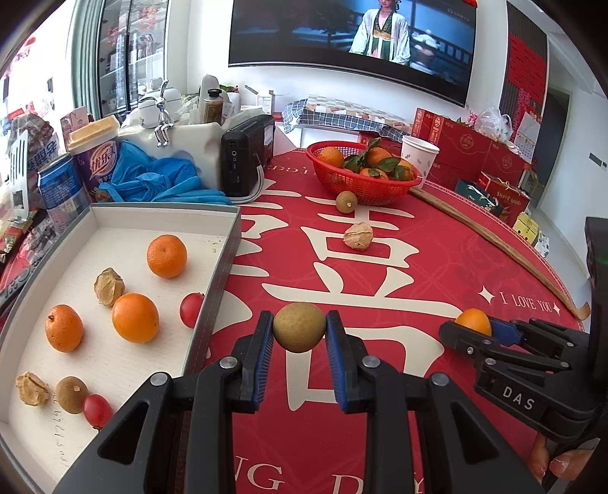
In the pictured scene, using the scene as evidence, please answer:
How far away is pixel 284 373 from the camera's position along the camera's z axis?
135mm

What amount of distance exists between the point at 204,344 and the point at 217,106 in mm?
244

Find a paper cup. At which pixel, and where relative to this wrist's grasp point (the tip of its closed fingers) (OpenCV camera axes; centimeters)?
[418, 155], offset (20.2, -20.9, 19.6)

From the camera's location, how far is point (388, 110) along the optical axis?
4.721 feet

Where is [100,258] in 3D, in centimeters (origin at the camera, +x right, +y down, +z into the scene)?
(-21.0, -0.2, 18.3)

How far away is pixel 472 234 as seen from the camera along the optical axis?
281mm

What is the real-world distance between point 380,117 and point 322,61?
61.2 cm

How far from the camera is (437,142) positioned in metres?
1.05

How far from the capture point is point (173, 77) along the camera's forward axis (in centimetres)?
122.4

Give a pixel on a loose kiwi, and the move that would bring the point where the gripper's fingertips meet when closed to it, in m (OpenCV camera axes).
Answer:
[345, 200], offset (0.056, -0.104, 0.131)

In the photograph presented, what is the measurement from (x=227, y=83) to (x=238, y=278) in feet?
6.41

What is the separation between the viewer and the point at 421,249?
0.24 metres

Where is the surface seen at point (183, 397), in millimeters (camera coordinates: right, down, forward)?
(-40, 48, 64)

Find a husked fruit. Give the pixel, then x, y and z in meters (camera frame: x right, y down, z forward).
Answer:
(358,236), at (0.057, -0.022, 0.215)

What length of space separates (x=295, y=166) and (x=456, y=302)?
0.32m

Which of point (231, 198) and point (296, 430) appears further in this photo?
point (231, 198)

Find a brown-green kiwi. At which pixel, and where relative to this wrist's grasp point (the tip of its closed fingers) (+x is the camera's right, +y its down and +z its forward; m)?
(300, 325), offset (0.001, -0.004, -0.026)

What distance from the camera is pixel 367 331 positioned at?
6.38 inches

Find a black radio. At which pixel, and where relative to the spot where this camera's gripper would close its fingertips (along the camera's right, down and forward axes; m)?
[247,163], offset (-0.058, -0.146, 0.118)

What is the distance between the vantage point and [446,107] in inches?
50.08

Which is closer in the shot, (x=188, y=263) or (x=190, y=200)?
(x=188, y=263)

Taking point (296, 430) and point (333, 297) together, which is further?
point (333, 297)

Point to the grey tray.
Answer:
(224,262)
